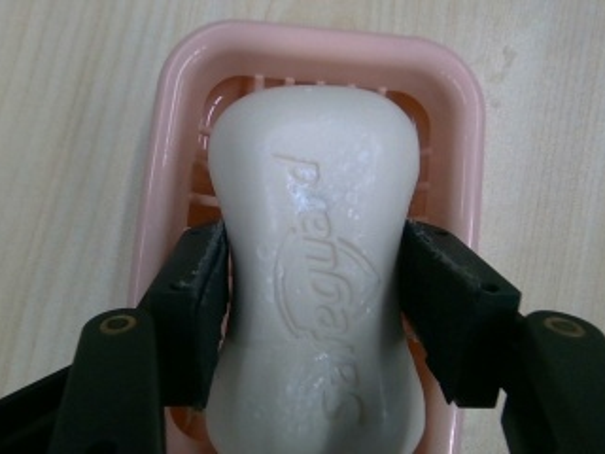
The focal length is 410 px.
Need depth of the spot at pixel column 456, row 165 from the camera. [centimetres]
10.5 centimetres
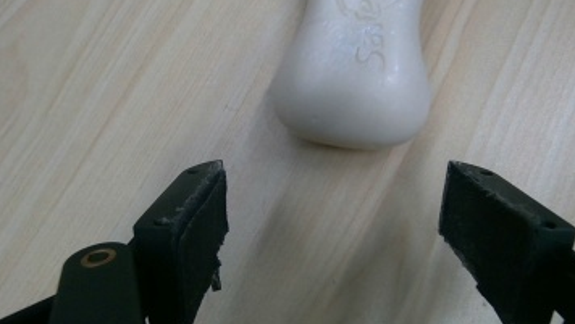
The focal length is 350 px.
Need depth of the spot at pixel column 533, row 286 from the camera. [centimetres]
6.6 centimetres
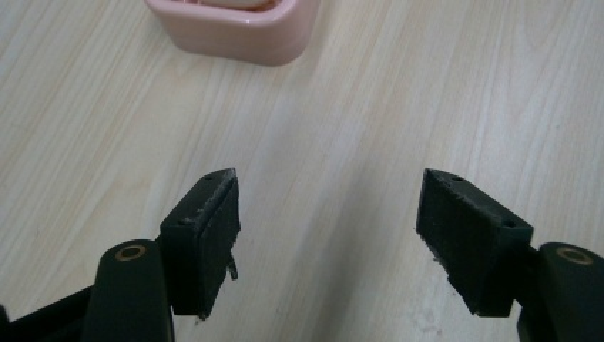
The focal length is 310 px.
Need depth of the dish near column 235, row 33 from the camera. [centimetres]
15.3 centimetres
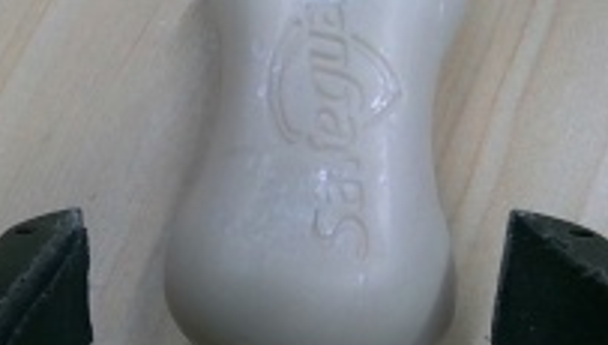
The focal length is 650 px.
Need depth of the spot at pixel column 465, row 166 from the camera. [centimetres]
14.2 centimetres
